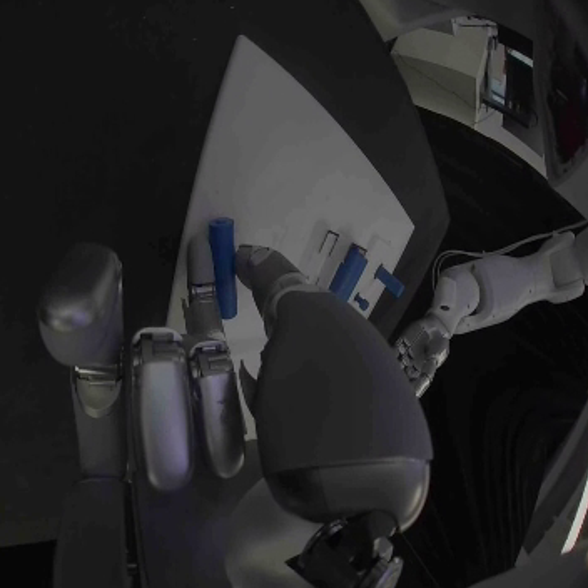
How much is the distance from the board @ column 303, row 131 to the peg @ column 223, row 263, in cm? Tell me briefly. ~9.1cm
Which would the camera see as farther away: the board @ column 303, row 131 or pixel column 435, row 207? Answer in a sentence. Pixel column 435, row 207 sits farther back.
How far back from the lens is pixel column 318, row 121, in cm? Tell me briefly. 14.7cm from the camera.
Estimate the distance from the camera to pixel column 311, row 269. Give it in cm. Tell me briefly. Approximately 20.8cm.
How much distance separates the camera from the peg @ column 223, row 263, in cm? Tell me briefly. Depth: 13.0cm.
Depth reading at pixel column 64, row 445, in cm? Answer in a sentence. It's roughly 11.0cm from the lens.
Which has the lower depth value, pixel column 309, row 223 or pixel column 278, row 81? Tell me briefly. Should be pixel column 278, row 81.
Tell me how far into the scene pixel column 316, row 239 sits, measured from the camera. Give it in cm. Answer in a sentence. It's 20.4cm away.
